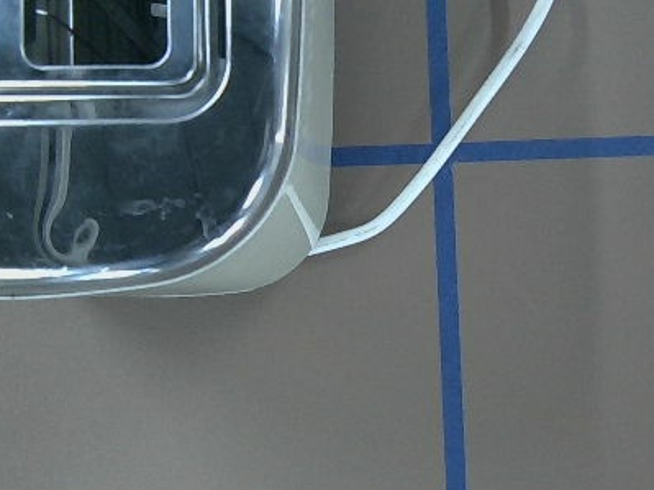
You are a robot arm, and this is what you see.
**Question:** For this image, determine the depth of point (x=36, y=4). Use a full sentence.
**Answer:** In camera coordinates, point (x=36, y=4) has a depth of 214 mm.

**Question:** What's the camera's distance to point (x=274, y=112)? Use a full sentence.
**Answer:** The camera sees point (x=274, y=112) at a depth of 199 mm.

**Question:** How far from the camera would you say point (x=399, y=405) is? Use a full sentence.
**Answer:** The photo places point (x=399, y=405) at a depth of 371 mm.

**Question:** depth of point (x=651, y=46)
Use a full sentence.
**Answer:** Point (x=651, y=46) lies at roughly 374 mm from the camera.

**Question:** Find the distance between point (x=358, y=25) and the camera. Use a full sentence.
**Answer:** Relative to the camera, point (x=358, y=25) sits at a depth of 385 mm.

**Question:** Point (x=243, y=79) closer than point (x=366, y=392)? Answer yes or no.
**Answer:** yes

